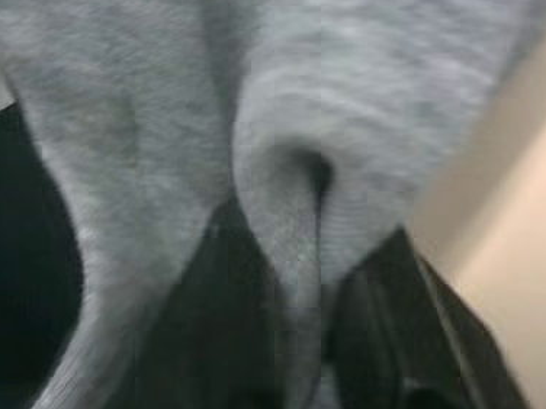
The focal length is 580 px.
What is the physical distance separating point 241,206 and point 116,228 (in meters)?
0.019

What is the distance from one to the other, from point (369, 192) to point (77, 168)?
0.039 m

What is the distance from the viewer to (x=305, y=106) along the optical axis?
0.065 m

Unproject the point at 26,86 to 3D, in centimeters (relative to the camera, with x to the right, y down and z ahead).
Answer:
(-3.4, -1.6, 7.5)

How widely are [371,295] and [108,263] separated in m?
0.035

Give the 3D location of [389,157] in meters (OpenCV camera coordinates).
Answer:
(0.013, -0.005, 0.066)

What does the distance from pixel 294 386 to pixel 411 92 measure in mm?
38

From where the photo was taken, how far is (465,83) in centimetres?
6.4

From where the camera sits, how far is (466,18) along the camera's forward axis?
0.062 m

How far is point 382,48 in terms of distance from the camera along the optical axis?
6.3cm

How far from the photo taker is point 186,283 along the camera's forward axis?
0.066 m

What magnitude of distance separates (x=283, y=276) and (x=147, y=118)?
3.0 cm

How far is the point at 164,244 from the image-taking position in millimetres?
80

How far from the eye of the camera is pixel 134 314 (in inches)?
3.04

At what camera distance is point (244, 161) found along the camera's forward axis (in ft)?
0.228

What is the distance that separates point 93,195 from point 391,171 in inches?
1.56

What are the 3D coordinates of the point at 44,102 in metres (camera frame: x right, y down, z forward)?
(-0.031, -0.014, 0.076)

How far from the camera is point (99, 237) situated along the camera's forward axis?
0.077m
